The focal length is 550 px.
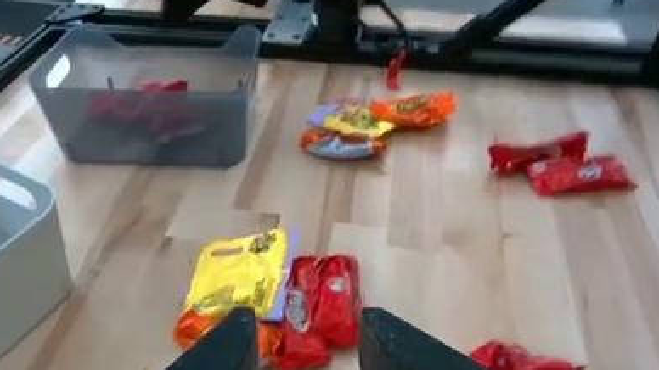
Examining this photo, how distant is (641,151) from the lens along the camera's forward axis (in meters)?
0.560

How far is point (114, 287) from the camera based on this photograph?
15.17 inches

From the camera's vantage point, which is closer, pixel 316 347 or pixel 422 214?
pixel 316 347

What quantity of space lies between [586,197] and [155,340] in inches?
14.80

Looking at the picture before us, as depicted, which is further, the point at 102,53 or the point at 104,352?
the point at 102,53

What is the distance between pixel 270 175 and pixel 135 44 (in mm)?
317

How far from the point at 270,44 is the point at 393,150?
23.0cm

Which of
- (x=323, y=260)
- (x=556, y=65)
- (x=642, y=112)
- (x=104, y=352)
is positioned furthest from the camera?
(x=556, y=65)

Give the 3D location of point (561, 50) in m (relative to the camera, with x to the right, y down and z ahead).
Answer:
(0.265, -0.155, 0.692)

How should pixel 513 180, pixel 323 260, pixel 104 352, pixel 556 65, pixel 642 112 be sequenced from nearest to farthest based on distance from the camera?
pixel 104 352 < pixel 323 260 < pixel 513 180 < pixel 642 112 < pixel 556 65

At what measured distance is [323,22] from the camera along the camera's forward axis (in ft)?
2.195

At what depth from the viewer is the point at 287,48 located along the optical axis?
2.212ft

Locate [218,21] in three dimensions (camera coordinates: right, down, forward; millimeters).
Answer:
(-147, -213, 725)

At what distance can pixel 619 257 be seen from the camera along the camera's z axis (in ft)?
1.453

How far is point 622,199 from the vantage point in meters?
0.499

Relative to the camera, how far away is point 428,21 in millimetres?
764

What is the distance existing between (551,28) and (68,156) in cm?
60.7

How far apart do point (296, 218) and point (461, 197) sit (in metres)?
0.144

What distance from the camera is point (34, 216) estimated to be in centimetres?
36.8

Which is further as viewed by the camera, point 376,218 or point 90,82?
point 90,82

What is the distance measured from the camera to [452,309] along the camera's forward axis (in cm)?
39.0

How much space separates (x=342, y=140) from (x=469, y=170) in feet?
0.389

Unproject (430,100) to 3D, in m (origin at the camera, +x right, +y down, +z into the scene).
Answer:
(0.098, -0.083, 0.579)
